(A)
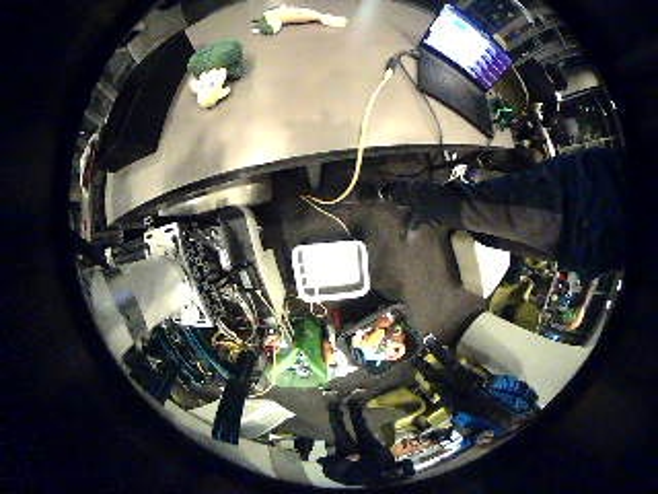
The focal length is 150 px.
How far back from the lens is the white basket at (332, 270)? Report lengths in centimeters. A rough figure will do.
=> 85cm
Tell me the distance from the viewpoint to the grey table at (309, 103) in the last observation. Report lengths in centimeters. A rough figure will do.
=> 28cm
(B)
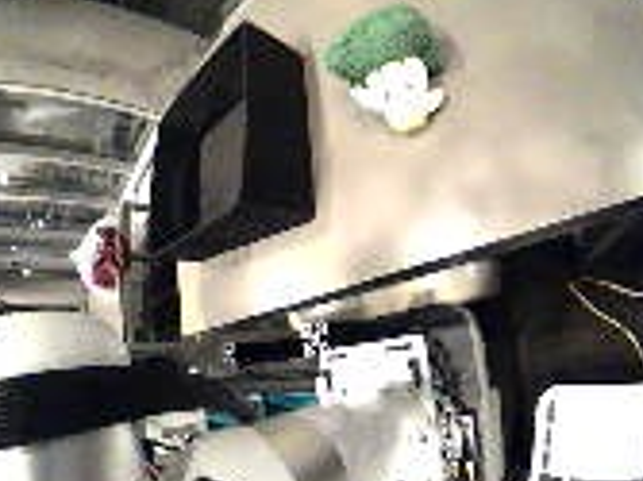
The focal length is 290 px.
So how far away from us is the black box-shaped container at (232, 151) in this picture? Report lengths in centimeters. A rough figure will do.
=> 65cm
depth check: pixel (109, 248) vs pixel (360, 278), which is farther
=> pixel (109, 248)
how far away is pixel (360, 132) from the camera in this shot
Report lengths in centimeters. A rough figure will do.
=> 42cm
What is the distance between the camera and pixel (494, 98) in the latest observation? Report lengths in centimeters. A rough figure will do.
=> 30cm
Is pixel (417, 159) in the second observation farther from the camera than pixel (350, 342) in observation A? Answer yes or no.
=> no
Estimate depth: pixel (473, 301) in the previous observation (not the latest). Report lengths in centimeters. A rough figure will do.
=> 123cm
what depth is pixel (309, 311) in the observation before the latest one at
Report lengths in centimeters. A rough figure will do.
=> 89cm
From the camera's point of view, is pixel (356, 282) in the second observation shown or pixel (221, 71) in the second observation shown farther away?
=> pixel (221, 71) in the second observation shown
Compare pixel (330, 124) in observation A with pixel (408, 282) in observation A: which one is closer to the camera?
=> pixel (330, 124) in observation A
